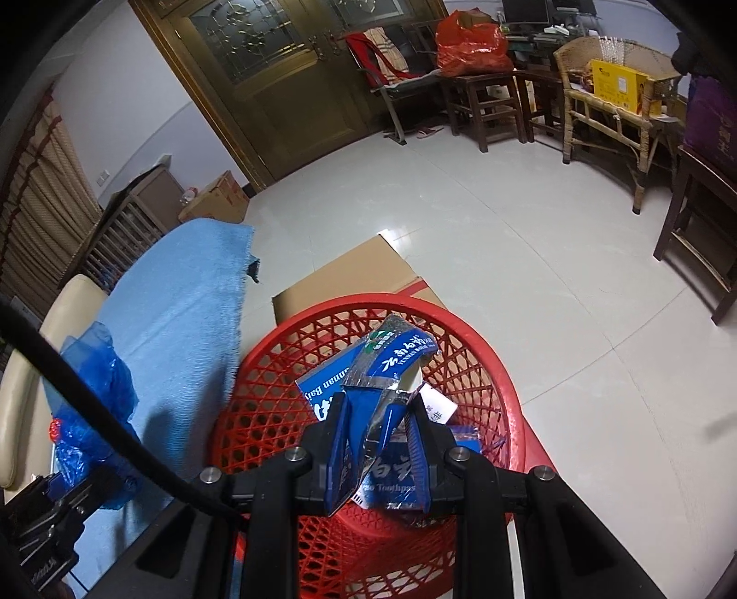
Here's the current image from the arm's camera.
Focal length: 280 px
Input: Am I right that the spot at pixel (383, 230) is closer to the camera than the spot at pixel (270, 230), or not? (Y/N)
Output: Y
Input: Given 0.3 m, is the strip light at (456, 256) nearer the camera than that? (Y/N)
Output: I'd need a view that shows the strip light, and this one doesn't.
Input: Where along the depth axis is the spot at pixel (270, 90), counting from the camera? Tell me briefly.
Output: Roughly 1.57 m.
